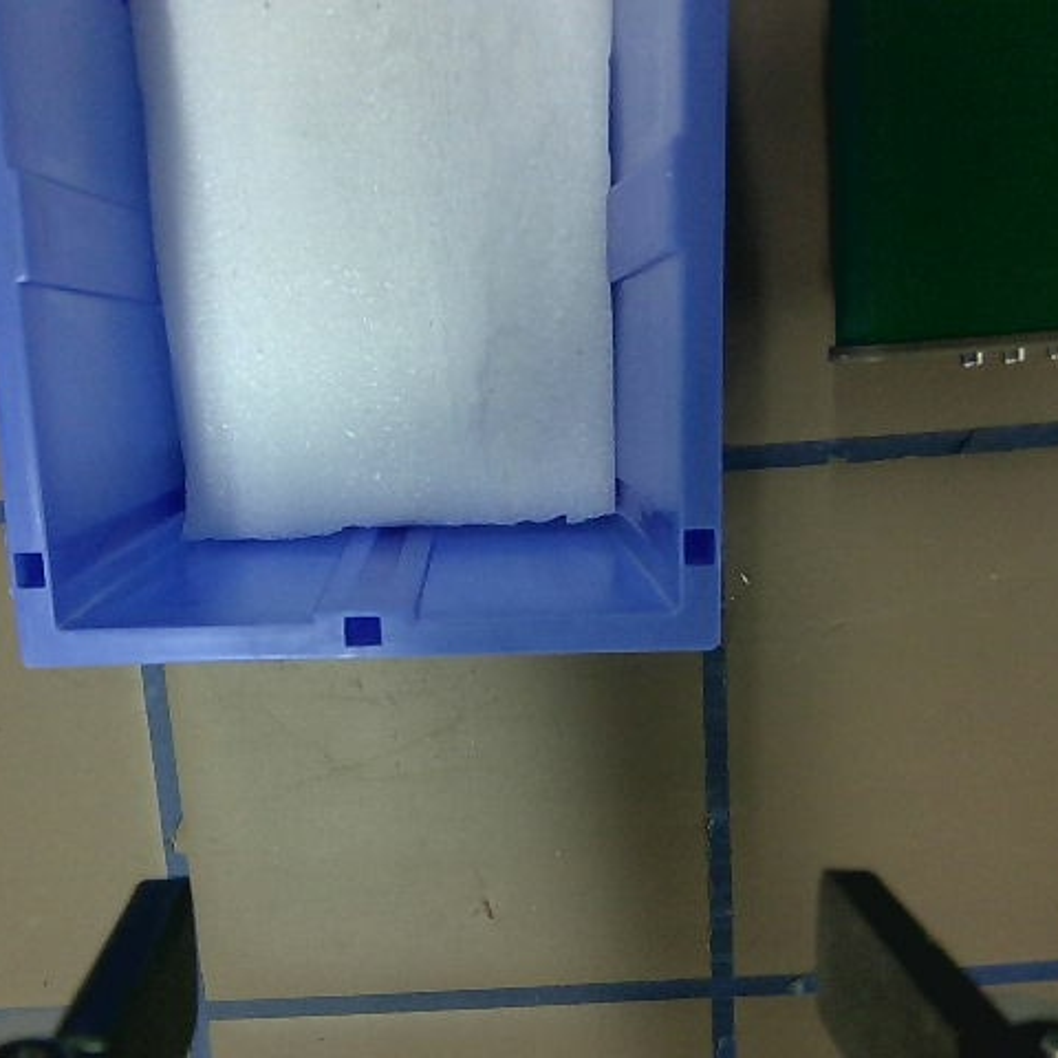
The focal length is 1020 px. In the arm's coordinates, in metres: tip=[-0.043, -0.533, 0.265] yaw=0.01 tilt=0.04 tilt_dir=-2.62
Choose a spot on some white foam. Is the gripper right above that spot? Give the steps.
White foam: pixel (380, 170)
Going straight down, the gripper lands at: (475, 582)
Error right in the picture ≈ -0.032 m
Error up in the picture ≈ 0.159 m
Picture right, in the arm's axes = (cos(yaw), sin(yaw)) = (cos(0.01), sin(0.01)) = (1.000, 0.010)
Picture up, in the arm's axes = (-sin(yaw), cos(yaw)) = (-0.010, 1.000)
Move = error right × picture right + error up × picture up = -0.032 × (1.000, 0.010) + 0.159 × (-0.010, 1.000) = (-0.034, 0.159) m
New position = tip + move = (-0.043, -0.533) + (-0.034, 0.159) = (-0.077, -0.374) m
Length of the move = √((-0.034)² + 0.159²) = 0.163 m
Lined up (within 0.02 m)? 0.163 ≥ 0.02, so no
